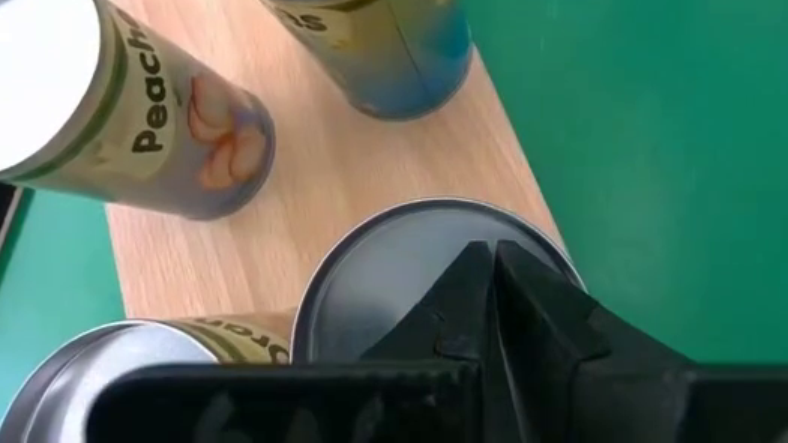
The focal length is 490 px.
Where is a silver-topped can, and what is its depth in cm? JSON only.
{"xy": [105, 119], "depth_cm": 14.0}
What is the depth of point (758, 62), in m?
0.25
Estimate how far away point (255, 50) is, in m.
0.24
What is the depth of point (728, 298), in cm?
22.4
